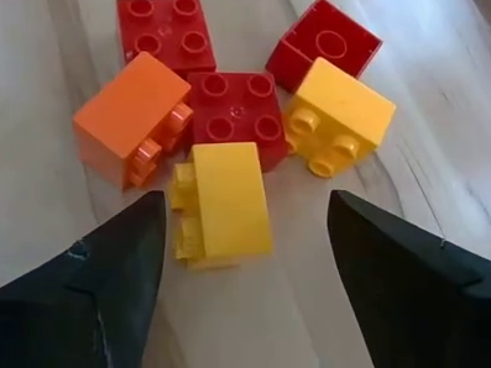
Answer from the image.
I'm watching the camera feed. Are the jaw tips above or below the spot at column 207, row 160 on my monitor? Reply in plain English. In the image, the jaw tips are below the spot at column 207, row 160.
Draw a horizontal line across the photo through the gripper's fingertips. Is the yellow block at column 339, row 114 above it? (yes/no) Yes.
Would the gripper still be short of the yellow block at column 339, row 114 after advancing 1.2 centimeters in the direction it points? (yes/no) Yes
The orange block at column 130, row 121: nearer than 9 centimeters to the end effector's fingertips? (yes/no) Yes
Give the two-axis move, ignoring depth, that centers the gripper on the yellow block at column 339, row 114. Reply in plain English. In its own frame, the gripper should go toward the yellow block at column 339, row 114 by 2.8 centimeters to the right and 1.9 centimeters up.
